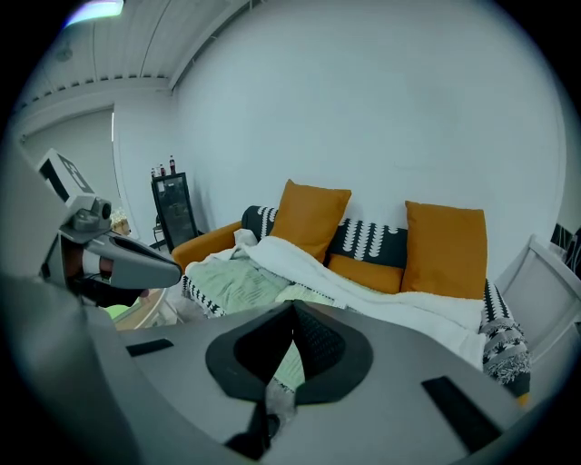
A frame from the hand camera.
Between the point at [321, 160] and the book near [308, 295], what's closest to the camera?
book near [308, 295]

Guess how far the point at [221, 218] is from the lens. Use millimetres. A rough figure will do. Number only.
1511

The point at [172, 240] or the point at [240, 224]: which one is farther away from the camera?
point at [172, 240]

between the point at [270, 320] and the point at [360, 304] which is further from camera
point at [360, 304]

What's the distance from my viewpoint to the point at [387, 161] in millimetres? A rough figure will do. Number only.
514

